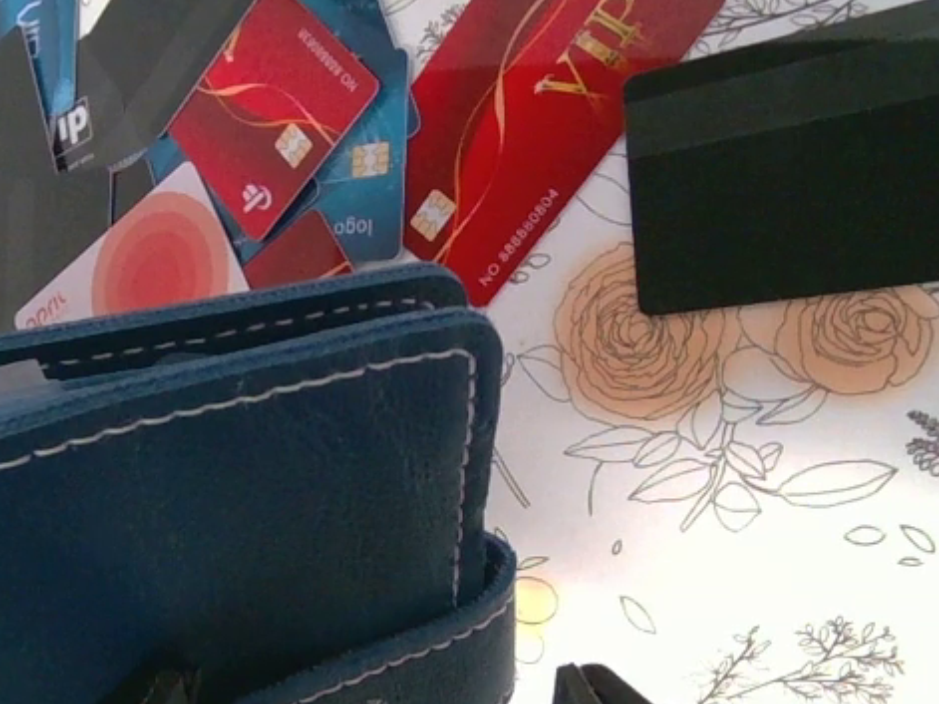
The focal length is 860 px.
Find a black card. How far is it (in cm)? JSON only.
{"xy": [898, 152], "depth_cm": 16.2}
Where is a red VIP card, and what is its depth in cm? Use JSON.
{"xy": [288, 88], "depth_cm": 23.4}
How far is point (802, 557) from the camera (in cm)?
16.8
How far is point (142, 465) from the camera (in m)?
0.076
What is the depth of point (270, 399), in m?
0.077
